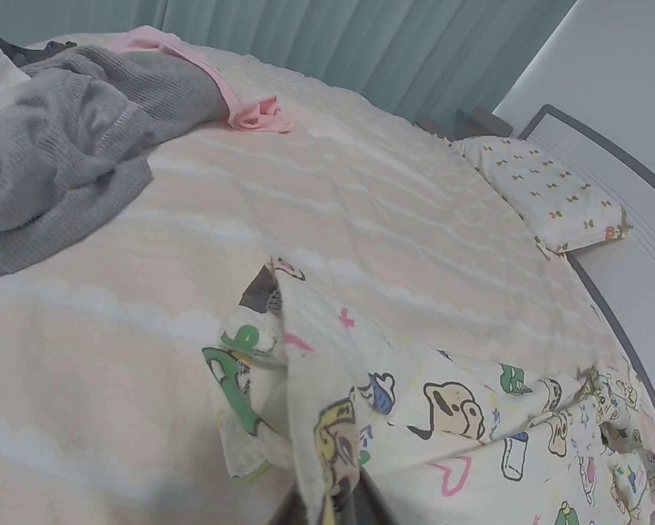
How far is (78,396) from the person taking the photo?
85mm

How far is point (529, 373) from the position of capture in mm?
218

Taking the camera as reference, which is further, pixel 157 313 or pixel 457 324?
pixel 457 324

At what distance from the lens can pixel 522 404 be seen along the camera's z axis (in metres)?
0.157

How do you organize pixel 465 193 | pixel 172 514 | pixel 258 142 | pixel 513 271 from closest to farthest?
1. pixel 172 514
2. pixel 258 142
3. pixel 513 271
4. pixel 465 193

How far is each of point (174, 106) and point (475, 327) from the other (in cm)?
36.4

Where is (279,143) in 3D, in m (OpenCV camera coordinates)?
(-0.060, -0.151, 0.346)

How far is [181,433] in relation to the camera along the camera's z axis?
9.5 cm

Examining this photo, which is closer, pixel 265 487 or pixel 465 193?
pixel 265 487

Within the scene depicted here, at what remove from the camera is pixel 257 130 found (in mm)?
356

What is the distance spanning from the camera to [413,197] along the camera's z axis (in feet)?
1.305

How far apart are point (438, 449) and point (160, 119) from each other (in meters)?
0.353

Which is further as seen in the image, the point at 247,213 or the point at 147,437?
the point at 247,213

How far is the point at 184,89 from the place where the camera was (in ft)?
0.817

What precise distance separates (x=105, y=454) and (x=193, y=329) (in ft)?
0.234

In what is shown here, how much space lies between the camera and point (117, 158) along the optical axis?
7.40 inches

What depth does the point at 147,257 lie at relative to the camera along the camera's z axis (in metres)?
0.149

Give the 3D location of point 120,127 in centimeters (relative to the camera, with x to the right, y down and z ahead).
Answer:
(-16.1, -11.4, 18.4)

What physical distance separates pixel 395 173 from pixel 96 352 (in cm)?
44.7

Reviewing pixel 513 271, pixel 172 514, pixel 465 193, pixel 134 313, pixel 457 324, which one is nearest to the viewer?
pixel 172 514

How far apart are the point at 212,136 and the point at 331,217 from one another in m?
0.175

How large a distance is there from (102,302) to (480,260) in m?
0.403

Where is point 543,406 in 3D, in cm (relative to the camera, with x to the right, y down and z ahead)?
(17.9, 10.9, 17.0)
